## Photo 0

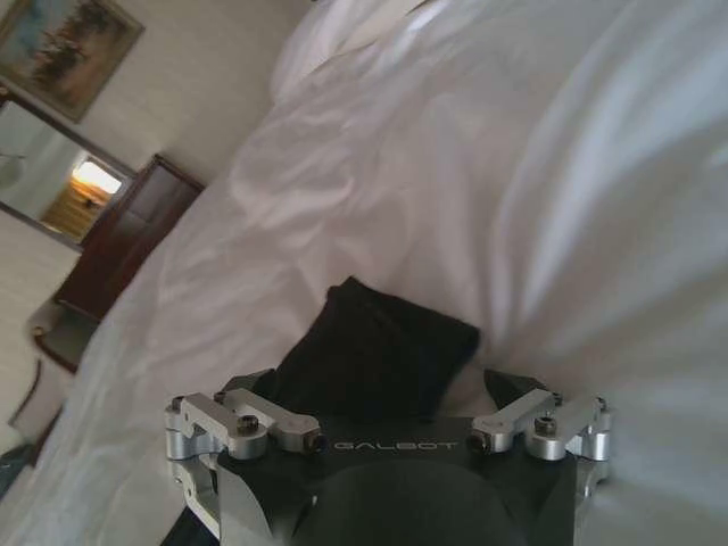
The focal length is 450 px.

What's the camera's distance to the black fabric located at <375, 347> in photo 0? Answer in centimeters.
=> Approximately 23.2 centimetres
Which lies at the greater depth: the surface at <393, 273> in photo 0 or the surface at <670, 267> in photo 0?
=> The surface at <393, 273> in photo 0
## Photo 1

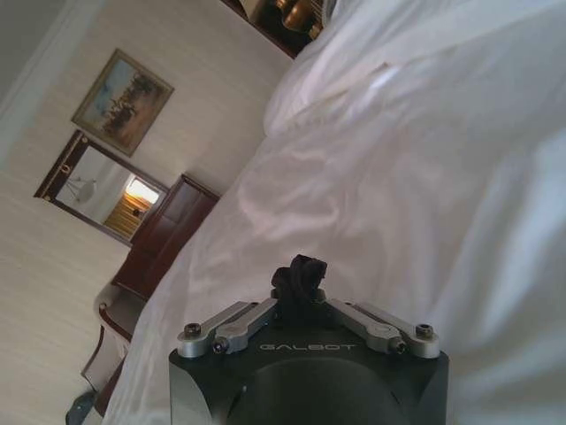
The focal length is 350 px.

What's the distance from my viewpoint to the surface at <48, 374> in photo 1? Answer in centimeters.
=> Approximately 343.5 centimetres
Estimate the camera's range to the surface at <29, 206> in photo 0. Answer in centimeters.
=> Approximately 297.3 centimetres
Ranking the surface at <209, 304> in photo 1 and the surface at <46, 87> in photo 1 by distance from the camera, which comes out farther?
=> The surface at <46, 87> in photo 1
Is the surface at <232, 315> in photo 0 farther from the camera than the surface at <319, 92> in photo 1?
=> No
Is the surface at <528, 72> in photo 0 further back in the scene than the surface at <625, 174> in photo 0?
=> Yes
